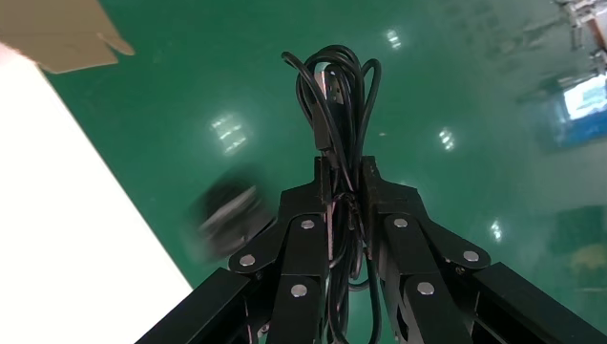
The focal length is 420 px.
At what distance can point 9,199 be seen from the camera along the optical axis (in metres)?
0.378

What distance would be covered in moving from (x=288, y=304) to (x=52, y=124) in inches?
16.45

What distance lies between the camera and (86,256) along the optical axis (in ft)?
1.338

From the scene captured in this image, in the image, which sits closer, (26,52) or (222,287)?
(222,287)

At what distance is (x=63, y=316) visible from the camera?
383 millimetres

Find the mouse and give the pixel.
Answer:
[227,214]

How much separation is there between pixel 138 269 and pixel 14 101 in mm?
200

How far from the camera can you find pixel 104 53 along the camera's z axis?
1.683 ft

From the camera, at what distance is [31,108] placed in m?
0.408

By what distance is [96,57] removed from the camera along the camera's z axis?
0.497 meters

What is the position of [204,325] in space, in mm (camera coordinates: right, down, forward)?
(-19, 30, 83)

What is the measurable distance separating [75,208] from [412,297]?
0.408 m

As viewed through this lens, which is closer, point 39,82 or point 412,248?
point 412,248

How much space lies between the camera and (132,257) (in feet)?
1.435

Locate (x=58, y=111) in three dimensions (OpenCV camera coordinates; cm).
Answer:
(-24.5, -6.1, 42.4)

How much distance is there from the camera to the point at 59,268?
391 millimetres

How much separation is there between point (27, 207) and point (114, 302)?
0.119m
